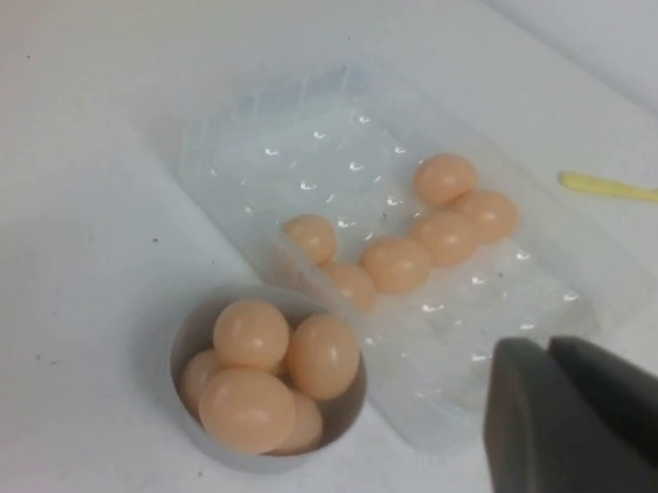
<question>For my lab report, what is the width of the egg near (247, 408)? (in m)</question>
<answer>0.054 meters</answer>
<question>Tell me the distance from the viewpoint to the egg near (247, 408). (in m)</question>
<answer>0.391 meters</answer>
